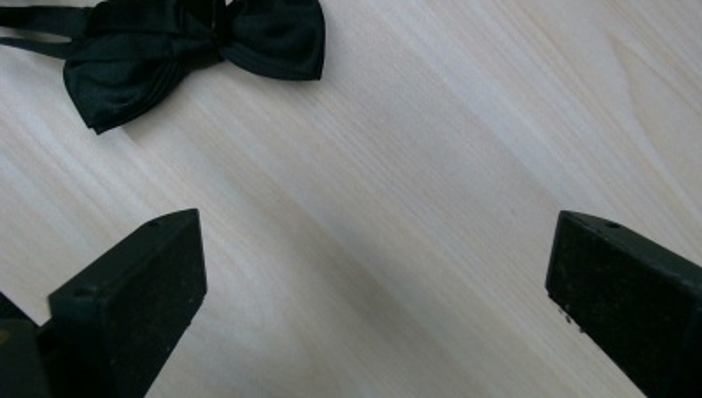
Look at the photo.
The surface at x=42, y=274 sits 15.1 cm from the camera.
The distance of the surface at x=403, y=86 from the surface at x=42, y=274 is about 16.8 cm.
The 3D distance between the surface at x=324, y=128 and the surface at x=370, y=9 comes to 5.4 cm.
Going straight from the surface at x=266, y=342 to the surface at x=263, y=274 covers 2.9 cm.
